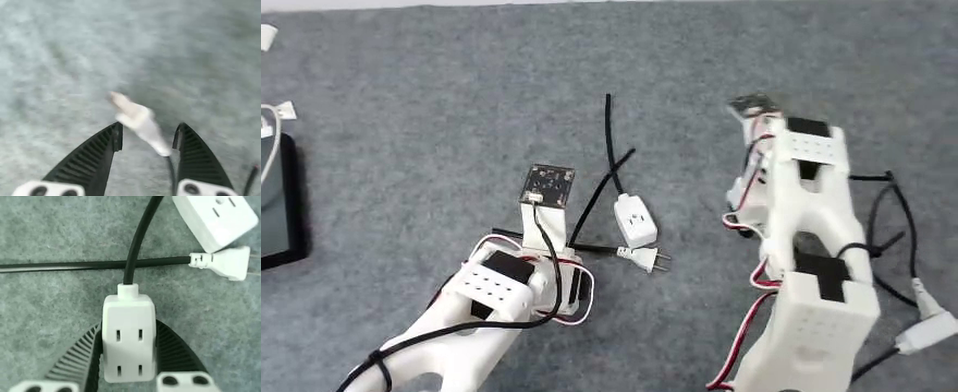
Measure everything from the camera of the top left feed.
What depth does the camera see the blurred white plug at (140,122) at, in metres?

0.115 m

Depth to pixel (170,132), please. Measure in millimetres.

126 mm

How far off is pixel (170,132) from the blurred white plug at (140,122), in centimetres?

2.5 cm

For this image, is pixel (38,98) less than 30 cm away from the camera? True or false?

True

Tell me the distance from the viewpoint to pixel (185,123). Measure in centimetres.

12.2 cm

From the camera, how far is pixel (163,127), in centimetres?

12.4 cm

